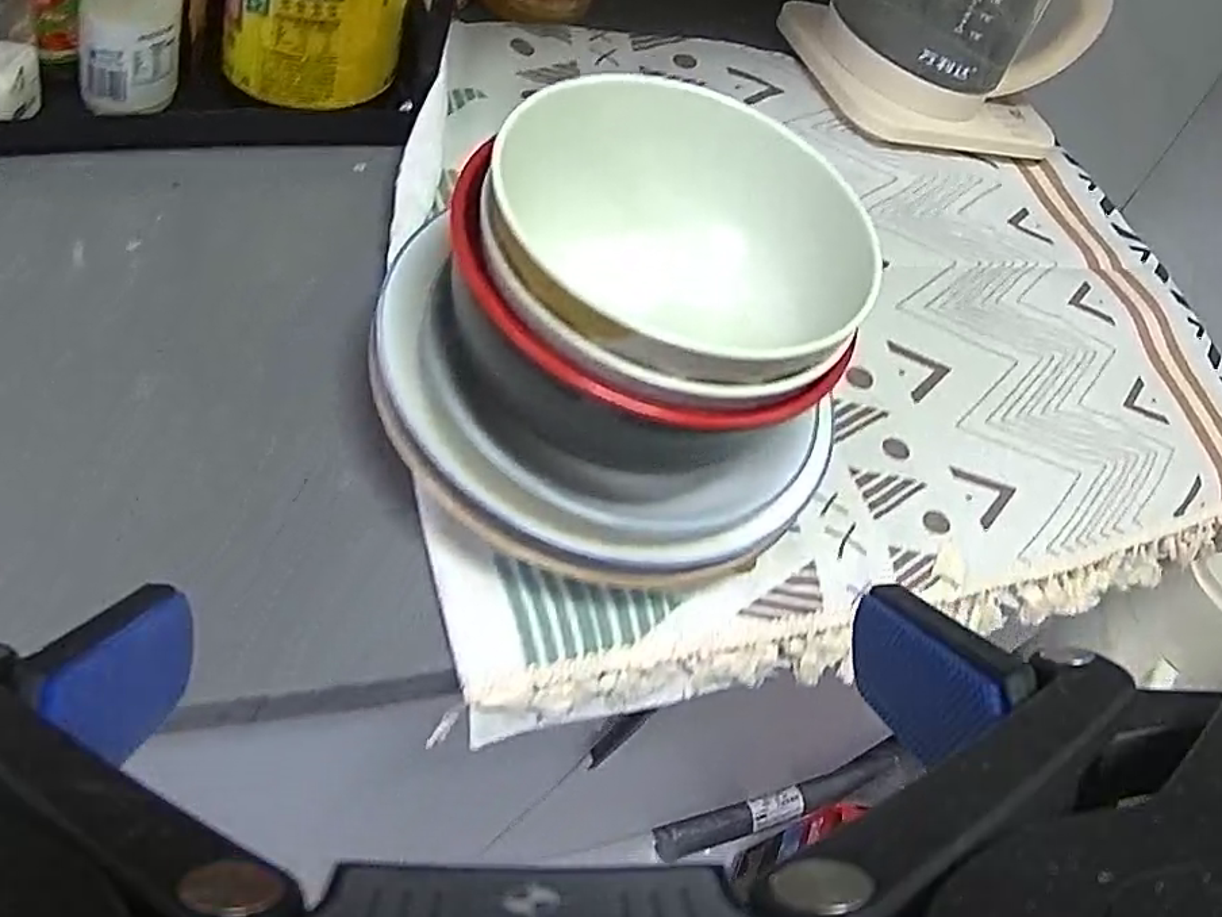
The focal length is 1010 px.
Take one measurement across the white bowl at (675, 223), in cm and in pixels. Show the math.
True size ≈ 14.8 cm
Edges: (496, 138), (860, 320)
Size in pixels = sqrt((860 - 496)^2 + (320 - 138)^2) = 407 px
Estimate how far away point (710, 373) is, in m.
0.322
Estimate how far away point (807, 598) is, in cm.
41.2
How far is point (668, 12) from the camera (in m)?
0.695
